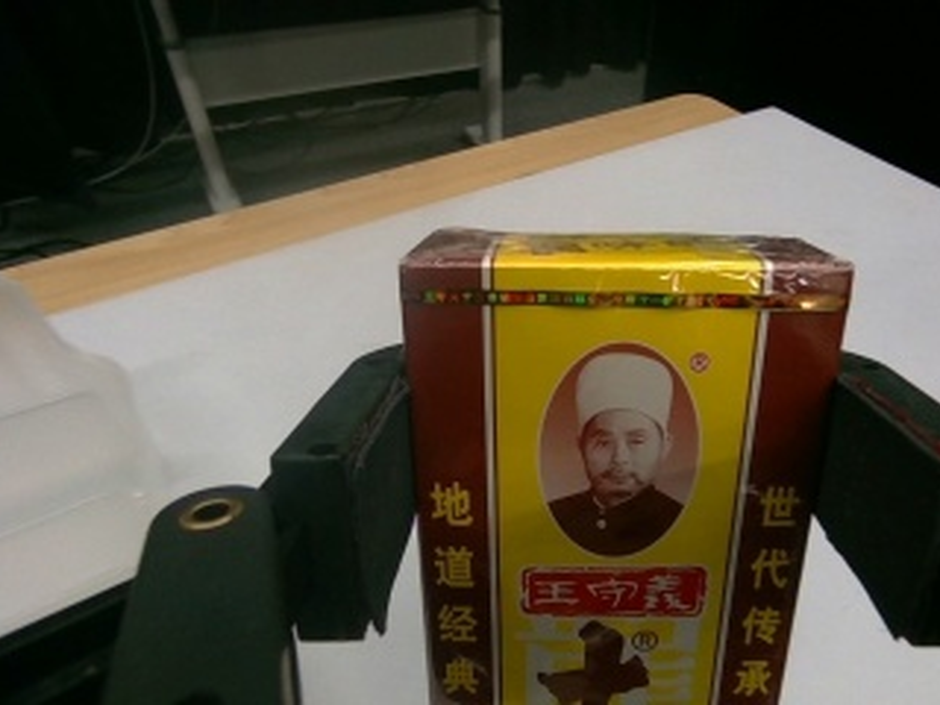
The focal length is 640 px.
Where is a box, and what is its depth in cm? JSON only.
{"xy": [624, 356], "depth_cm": 8.1}
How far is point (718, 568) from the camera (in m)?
0.091
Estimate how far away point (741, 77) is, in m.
1.197
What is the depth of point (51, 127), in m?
1.196
